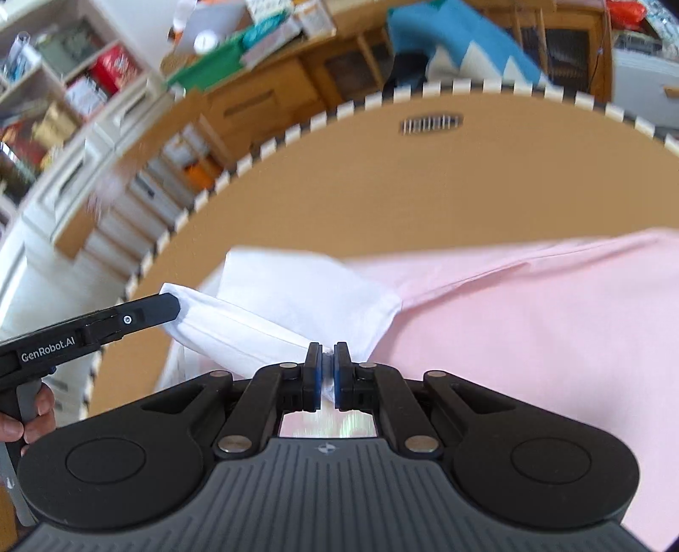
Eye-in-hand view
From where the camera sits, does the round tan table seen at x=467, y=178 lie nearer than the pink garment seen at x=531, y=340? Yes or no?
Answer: no
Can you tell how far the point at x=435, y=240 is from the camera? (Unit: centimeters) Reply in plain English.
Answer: Looking through the camera, the point at x=435, y=240 is about 23.7 cm away.
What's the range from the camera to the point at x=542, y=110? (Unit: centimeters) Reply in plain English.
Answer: The point at x=542, y=110 appears at a camera distance of 26.2 cm.
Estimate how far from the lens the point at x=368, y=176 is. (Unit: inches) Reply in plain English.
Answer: The distance from the camera to the point at x=368, y=176 is 12.4 in.
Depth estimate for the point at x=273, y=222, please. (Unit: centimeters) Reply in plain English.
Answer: The camera is separated from the point at x=273, y=222 by 33.8 cm.
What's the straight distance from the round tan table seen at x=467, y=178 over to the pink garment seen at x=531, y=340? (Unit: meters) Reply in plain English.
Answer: Measured in 3D, the distance from the round tan table seen at x=467, y=178 to the pink garment seen at x=531, y=340 is 0.158 m.
